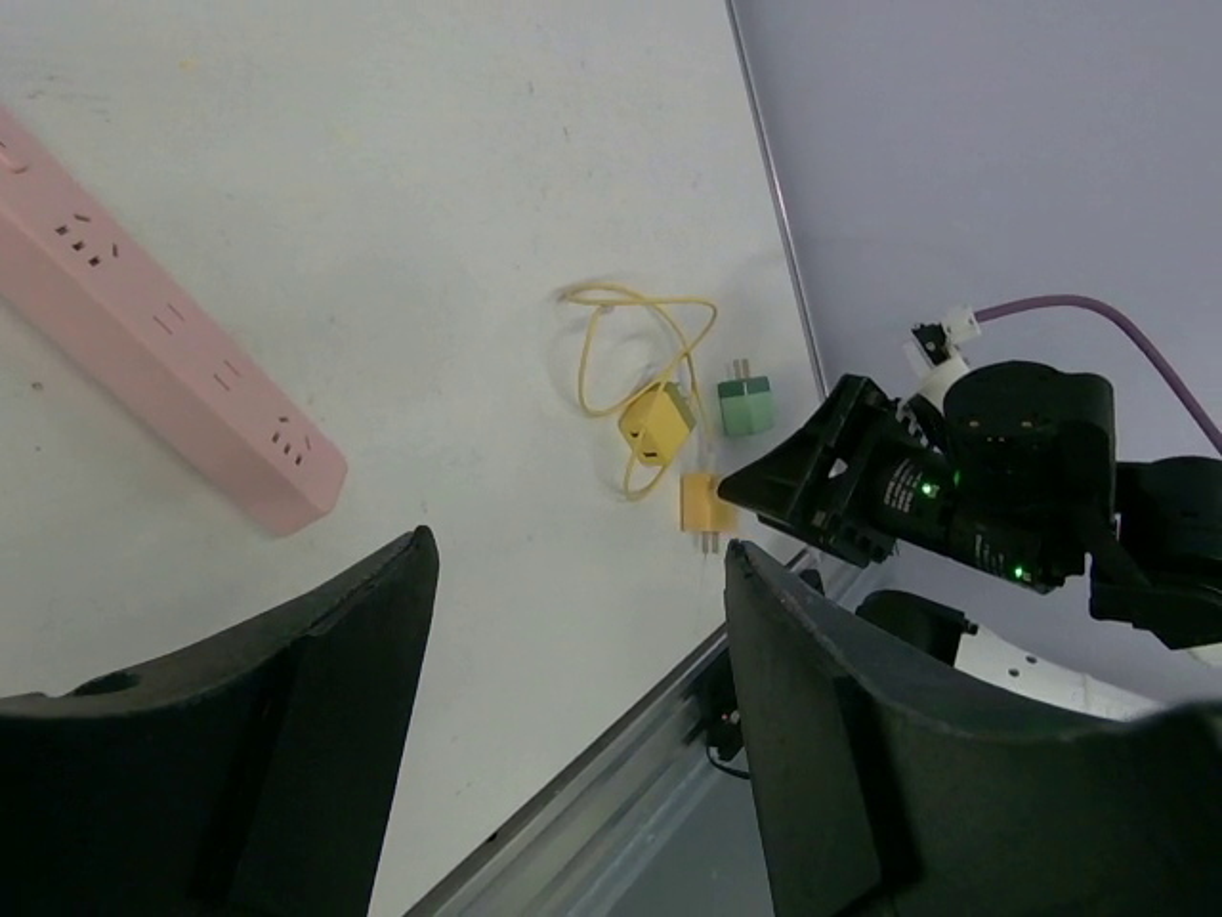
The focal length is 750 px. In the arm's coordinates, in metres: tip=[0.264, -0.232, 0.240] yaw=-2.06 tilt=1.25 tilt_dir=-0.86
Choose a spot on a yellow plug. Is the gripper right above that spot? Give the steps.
Yellow plug: pixel (707, 514)
Spot straight below the gripper: (176, 578)
Error right in the image ≈ 0.359 m
Error up in the image ≈ 0.064 m
Image right, in the arm's axes = (cos(yaw), sin(yaw)) = (cos(-2.06), sin(-2.06)) = (-0.470, -0.883)
Image up, in the arm's axes = (-sin(yaw), cos(yaw)) = (0.883, -0.470)
Move = error right × image right + error up × image up = 0.359 × (-0.470, -0.883) + 0.064 × (0.883, -0.470) = (-0.112, -0.347) m
New position = tip + move = (0.264, -0.232) + (-0.112, -0.347) = (0.152, -0.579) m
Length of the move = √((-0.112)² + (-0.347)²) = 0.365 m
Lined up (within 0.02 m)? 0.365 ≥ 0.02, so no
